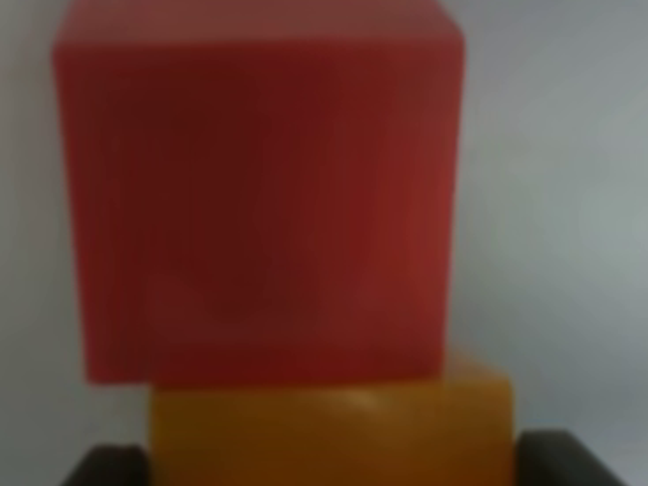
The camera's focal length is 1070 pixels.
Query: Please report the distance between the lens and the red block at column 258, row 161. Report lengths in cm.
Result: 10.5 centimetres
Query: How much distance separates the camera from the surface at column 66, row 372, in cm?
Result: 16.6 centimetres
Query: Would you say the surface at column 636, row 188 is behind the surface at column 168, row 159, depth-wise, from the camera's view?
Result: yes
